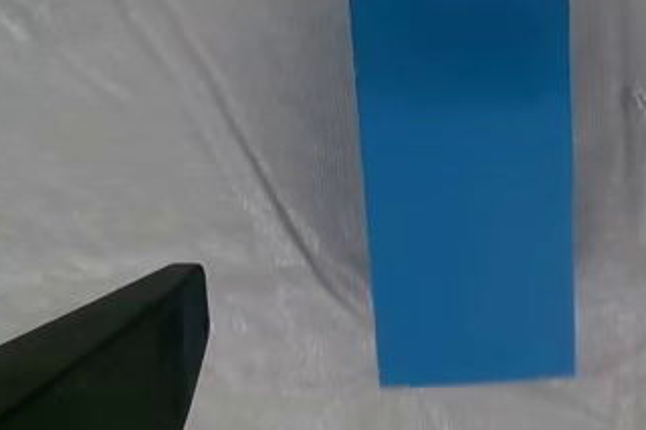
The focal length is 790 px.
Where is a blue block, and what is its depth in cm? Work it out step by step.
Position in the image: (461, 59)
Opposite edges: (367, 185), (572, 175)
Size in pixels = √((572 - 367)² + (185 - 175)²) = 205 px
Physical size ≈ 3.9 cm
Distance from the camera = focal length · physical size / size in pixels = 790 · 3.9 / 205 = 15.0 cm
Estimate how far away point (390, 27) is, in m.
0.144
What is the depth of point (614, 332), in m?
0.199
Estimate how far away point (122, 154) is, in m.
0.182
